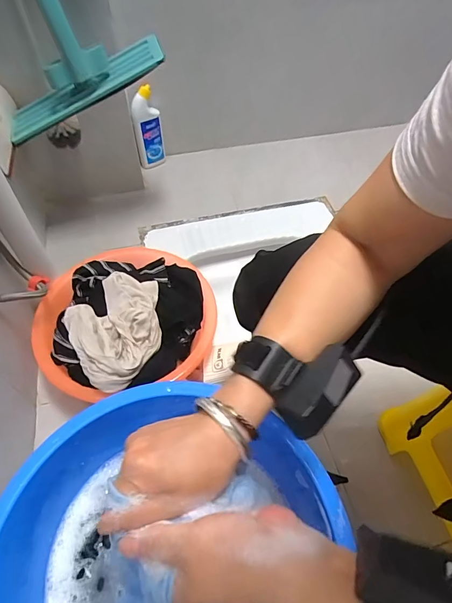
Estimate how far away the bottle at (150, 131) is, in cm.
111.9
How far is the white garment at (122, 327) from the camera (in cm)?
68.1
